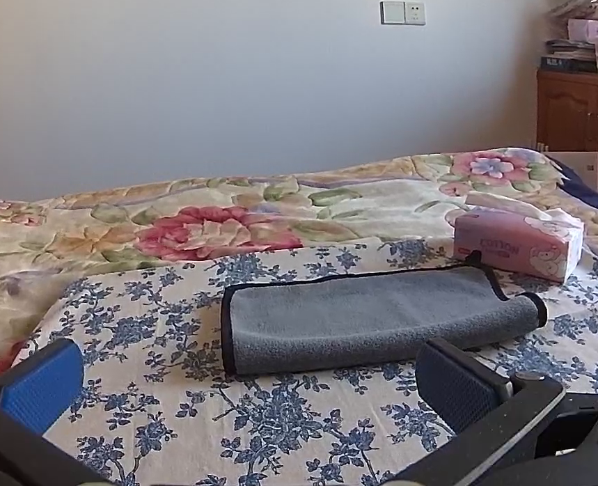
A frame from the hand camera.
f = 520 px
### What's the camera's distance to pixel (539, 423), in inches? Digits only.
3.2

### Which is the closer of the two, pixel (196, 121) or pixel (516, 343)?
pixel (516, 343)

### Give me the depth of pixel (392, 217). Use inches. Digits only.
33.9

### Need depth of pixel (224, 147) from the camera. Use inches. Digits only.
69.8

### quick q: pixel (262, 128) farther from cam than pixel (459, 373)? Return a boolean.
True

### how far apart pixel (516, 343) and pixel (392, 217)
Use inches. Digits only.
17.4

